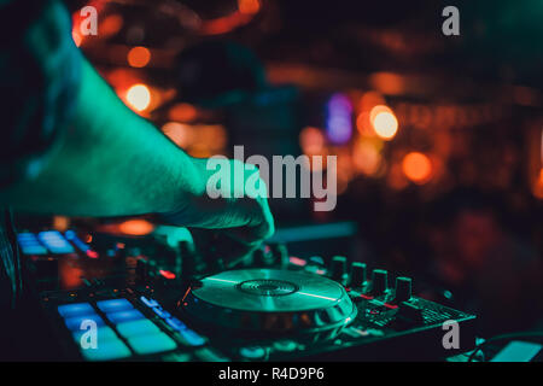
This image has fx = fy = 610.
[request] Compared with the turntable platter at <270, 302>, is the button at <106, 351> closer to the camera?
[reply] yes
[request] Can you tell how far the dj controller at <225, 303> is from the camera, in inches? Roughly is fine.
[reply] The distance from the camera to the dj controller at <225, 303> is 20 inches.
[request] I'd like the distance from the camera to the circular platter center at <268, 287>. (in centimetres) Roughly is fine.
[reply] The distance between the lens and the circular platter center at <268, 287> is 56 centimetres.
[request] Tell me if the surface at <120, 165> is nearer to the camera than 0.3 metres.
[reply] no
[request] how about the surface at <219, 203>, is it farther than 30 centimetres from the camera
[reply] yes
